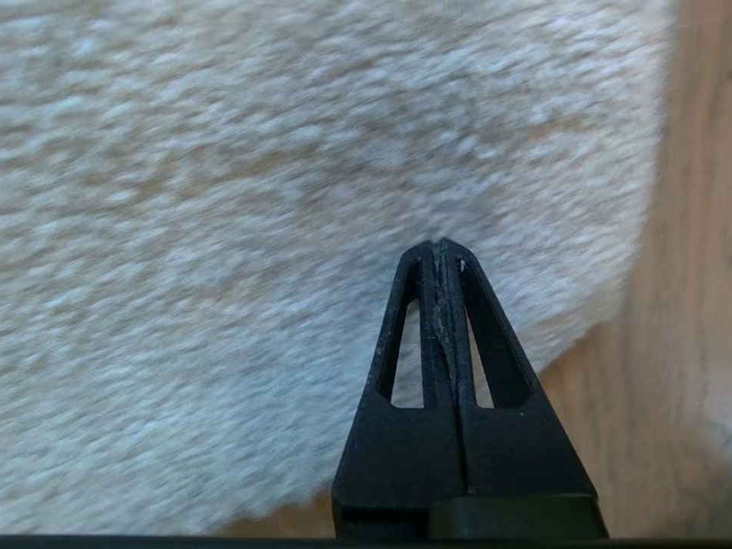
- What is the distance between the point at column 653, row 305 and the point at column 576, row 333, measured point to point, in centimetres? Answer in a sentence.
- A string stretched from the point at column 653, row 305 to the point at column 576, row 333 would measure 4.3 centimeters.
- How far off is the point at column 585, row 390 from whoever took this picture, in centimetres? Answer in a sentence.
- The range from the camera to the point at column 585, row 390 is 21.9 centimeters.
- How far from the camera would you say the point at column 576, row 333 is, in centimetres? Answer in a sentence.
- Judging by eye, the point at column 576, row 333 is 19.4 centimeters from the camera.
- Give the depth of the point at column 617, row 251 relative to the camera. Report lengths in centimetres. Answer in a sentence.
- The point at column 617, row 251 appears at a camera distance of 17.9 centimeters.
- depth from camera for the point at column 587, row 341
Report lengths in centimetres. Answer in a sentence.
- The camera sees the point at column 587, row 341 at a depth of 20.1 centimeters.
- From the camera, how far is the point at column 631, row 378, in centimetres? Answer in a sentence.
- The point at column 631, row 378 lies at roughly 23.0 centimeters from the camera.
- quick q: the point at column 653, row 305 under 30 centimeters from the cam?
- Yes
